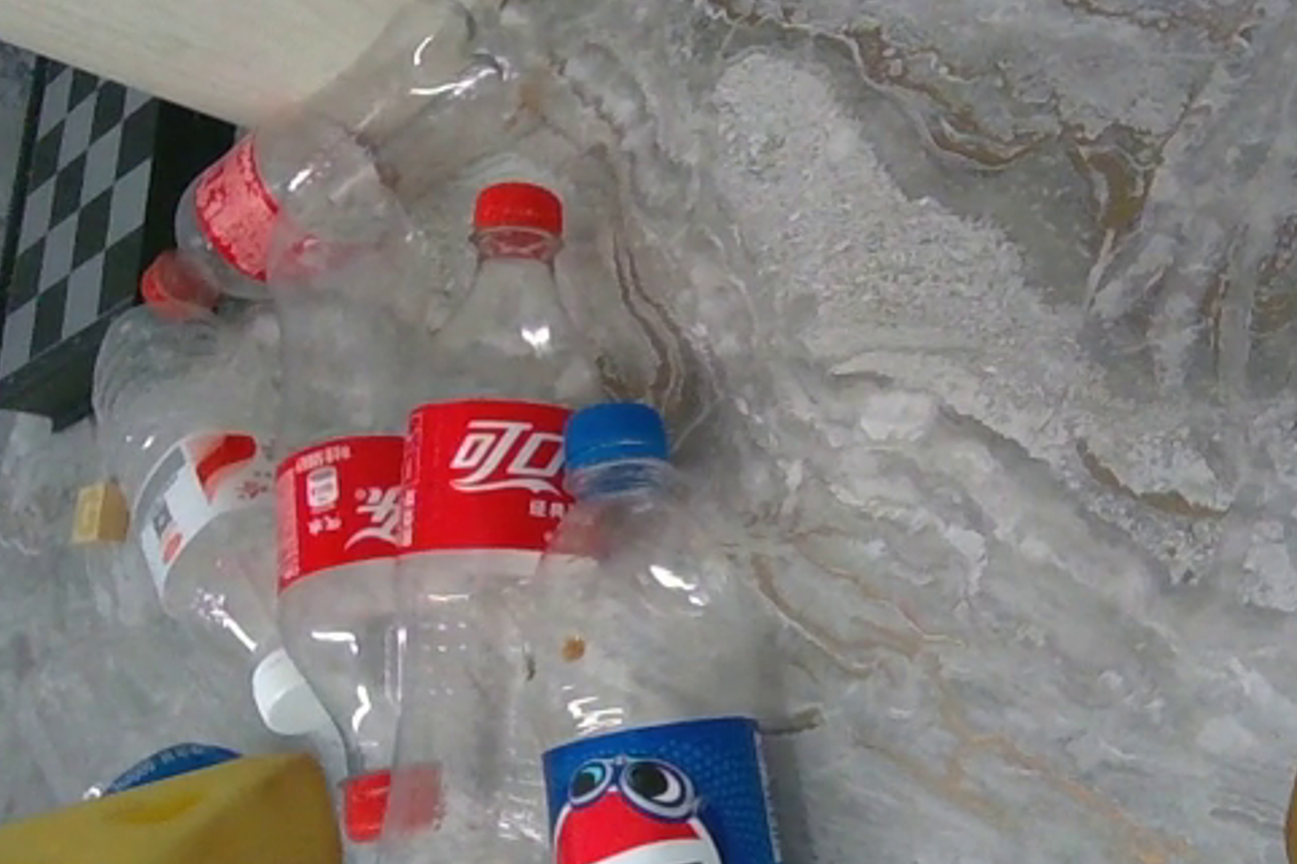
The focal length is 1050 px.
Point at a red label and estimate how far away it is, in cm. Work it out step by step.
Position in the image: (343, 483)
Opposite edges: (340, 440), (340, 563)
Span in the image = 563 - 440 = 123 px
Actual span ≈ 4.2 cm
Depth = focal length · actual span / span in the image = 1050 · 4.2 / 123 = 35.9 cm
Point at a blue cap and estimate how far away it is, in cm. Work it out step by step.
Position in the image: (604, 432)
Opposite edges: (563, 439), (662, 429)
Span in the image = √((662 - 563)² + (439 - 429)²) = 100 px
Actual span ≈ 2.9 cm
Depth = focal length · actual span / span in the image = 1050 · 2.9 / 100 = 30.4 cm
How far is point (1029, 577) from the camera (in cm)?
26.7
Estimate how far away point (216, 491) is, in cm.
40.2
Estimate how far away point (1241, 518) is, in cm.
24.1
